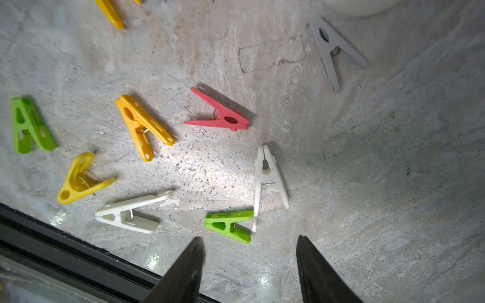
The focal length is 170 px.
Determine the lateral and vertical displacement of the end effector required to align it with the red clothespin located at (229,119) in the tool frame. Give it in mm. Answer in a sentence.
Answer:
Lining the jaws up with the red clothespin located at (229,119) requires a translation of 15 millimeters left and 44 millimeters up.
Could you work out the full three-part move from my fingertips to the orange-yellow clothespin located at (140,122) in mm? Answer in a sentence.
Answer:
In the end effector's own frame, reaching the orange-yellow clothespin located at (140,122) takes a move of 93 millimeters left, 42 millimeters up and 78 millimeters forward.
How far is it, along the gripper's heading, from the fingertips to the white clothespin located at (266,177) in mm? Answer in a sentence.
Answer:
The remaining forward travel before the fingers are even with the white clothespin located at (266,177) is 75 millimeters.
Which way, and how far, should the hand shift sideways to be centered on the lime-green clothespin located at (219,222) in mm? Answer in a sentence.
Answer:
In the left-right direction, the lime-green clothespin located at (219,222) is displaced from the claw by 28 millimeters left.
fingertips to the lime-green clothespin located at (219,222), forward component along the gripper's pointing direction only in mm? Answer in a sentence.
Answer:
The remaining forward travel before the fingers are even with the lime-green clothespin located at (219,222) is 62 millimeters.
